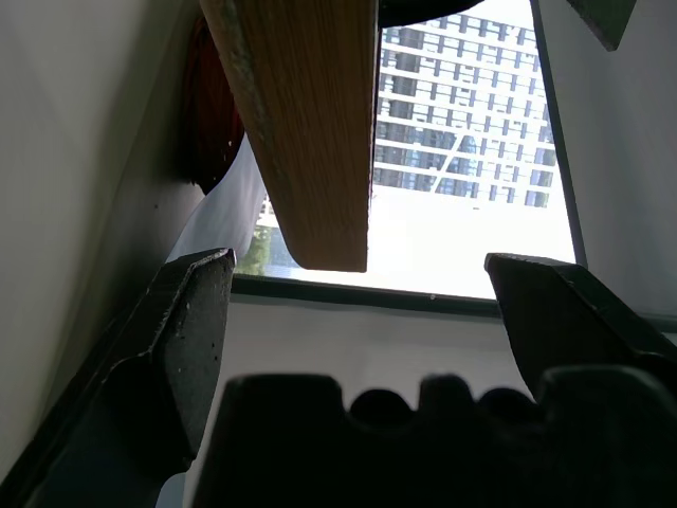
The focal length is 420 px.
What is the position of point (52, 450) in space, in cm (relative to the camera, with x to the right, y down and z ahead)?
(-3.4, 2.4, 5.0)

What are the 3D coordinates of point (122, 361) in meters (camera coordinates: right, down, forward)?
(-0.029, 0.015, 0.057)

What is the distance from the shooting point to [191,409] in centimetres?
7.0

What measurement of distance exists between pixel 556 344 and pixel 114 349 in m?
0.073

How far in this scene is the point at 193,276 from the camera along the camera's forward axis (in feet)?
0.250

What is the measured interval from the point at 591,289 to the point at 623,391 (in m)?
0.026

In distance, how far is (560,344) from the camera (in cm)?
7.3

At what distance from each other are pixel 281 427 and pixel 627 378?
1.71 inches

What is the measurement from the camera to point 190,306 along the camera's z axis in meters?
0.071

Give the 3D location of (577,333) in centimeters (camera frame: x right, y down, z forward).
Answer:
(4.1, 1.3, 6.9)

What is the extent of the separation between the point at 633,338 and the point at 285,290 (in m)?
0.726

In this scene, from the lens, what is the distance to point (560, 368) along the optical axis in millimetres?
72

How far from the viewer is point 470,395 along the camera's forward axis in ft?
0.178

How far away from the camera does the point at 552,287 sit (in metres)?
0.078

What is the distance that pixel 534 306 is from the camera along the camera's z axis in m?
0.083

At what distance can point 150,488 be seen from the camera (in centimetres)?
6.7
